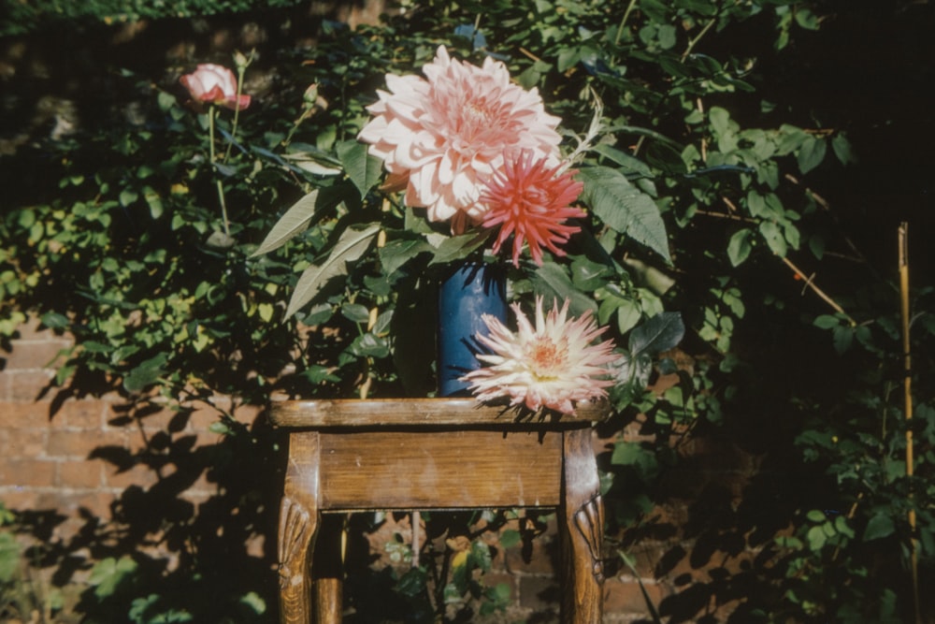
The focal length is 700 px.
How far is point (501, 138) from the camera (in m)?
0.828
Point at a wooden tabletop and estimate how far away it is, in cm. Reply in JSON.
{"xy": [422, 414], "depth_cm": 81.5}
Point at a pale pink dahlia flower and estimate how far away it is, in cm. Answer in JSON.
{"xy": [455, 133], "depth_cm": 81.8}
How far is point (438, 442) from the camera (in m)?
0.840
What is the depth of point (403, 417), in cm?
81.7
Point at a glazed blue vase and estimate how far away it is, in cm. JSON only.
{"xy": [467, 321], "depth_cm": 88.0}
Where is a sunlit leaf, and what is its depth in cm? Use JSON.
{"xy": [625, 208], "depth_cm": 88.4}
